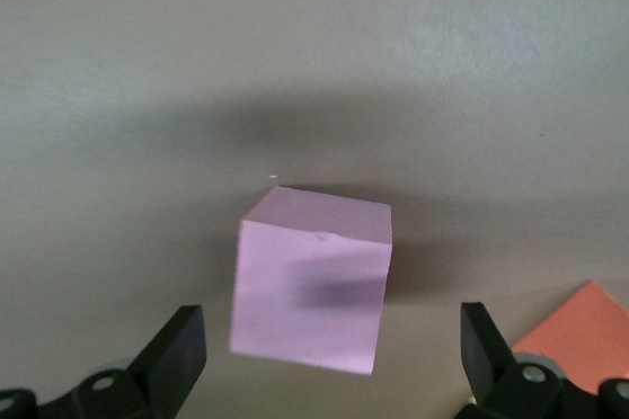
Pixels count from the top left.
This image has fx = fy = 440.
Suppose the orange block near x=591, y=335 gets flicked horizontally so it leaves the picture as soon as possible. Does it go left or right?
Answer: right
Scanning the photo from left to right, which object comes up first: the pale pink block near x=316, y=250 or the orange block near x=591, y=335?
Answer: the pale pink block
